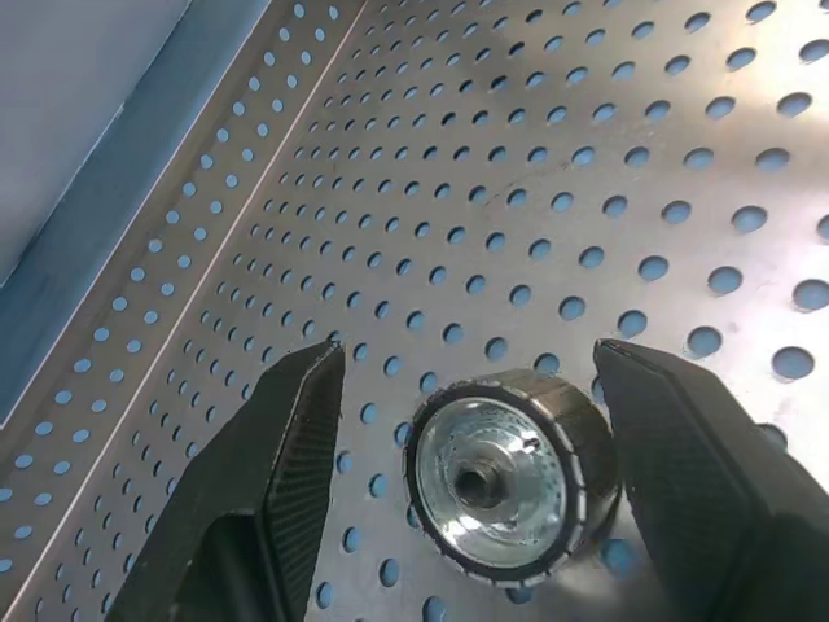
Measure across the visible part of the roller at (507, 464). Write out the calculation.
Actual span ≈ 3.6 cm
Edges: (450, 385), (572, 554)
Span in the image = √((572 - 450)² + (554 - 385)²) = 208 px
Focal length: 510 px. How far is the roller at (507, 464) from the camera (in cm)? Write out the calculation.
Depth = focal length × actual span / span in the image = 510 × 3.6 / 208 = 8.8 cm
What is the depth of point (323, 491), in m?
0.089
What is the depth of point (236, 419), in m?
0.074
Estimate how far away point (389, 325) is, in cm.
16.9
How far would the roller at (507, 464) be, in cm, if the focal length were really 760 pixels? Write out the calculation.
Depth = focal length × actual span / span in the image = 760 × 3.6 / 208 = 13.2 cm
